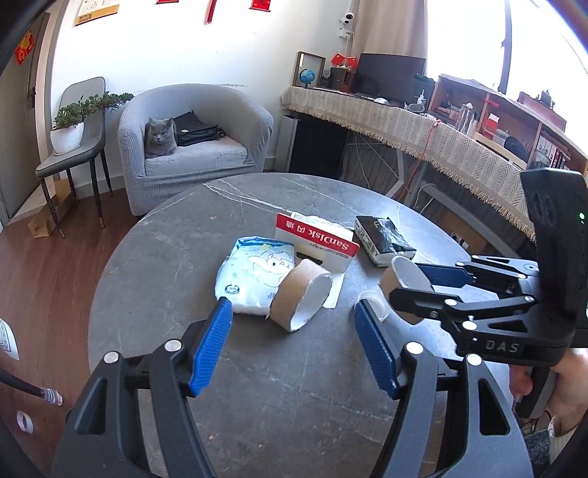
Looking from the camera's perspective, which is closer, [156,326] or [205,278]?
[156,326]

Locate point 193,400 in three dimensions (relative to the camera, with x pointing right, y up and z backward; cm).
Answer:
(-6.0, -9.5, -10.3)

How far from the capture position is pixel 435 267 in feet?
0.535

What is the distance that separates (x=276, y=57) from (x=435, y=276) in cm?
169.1

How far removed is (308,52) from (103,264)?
1.855 metres

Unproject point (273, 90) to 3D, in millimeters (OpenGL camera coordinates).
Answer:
(-135, 1101, -1353)

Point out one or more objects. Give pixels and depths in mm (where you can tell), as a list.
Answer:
- potted plant [70,129]
- blue-white packet [254,272]: 167 mm
- black tissue pack [384,239]: 231 mm
- cat [160,138]: 708 mm
- cloth-covered desk [423,132]: 700 mm
- red SanDisk card [320,239]: 193 mm

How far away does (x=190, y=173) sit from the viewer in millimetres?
869

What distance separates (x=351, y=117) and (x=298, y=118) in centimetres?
48.9

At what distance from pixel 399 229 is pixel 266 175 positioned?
0.752 ft

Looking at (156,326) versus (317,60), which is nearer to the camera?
(156,326)

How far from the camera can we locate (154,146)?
28.78 inches

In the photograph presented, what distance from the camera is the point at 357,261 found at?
0.232 meters

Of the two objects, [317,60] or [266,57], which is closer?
[266,57]

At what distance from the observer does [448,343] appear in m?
0.159

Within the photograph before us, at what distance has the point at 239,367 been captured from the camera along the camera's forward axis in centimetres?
12.8

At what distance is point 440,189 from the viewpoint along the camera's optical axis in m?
0.947

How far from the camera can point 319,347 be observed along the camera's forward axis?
149 mm
